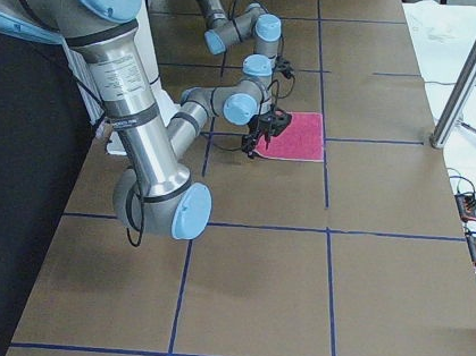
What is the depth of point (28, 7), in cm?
62.1
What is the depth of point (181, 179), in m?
0.807
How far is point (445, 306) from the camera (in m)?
1.094
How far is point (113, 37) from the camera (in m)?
0.621
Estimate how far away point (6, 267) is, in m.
1.166
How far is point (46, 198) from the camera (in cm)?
136.1
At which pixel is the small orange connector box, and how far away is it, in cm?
(466, 202), 137.7 cm
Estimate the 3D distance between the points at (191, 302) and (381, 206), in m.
0.645
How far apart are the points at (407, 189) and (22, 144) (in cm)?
115.7
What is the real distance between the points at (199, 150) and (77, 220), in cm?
45.9
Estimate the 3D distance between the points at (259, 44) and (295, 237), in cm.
63.0
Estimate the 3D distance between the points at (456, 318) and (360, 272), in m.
0.264
